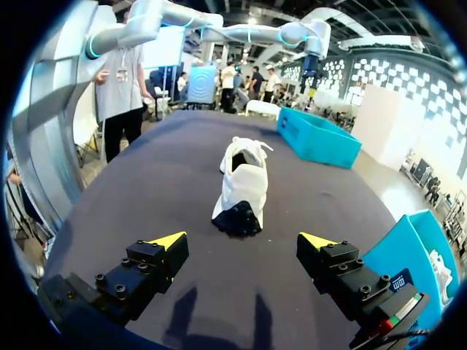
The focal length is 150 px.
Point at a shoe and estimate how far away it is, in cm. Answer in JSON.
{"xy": [237, 214], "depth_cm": 21.8}
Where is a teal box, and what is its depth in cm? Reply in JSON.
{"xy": [318, 141], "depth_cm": 51.1}
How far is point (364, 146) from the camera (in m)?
4.221
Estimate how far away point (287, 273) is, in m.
0.202
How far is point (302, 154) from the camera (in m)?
0.545
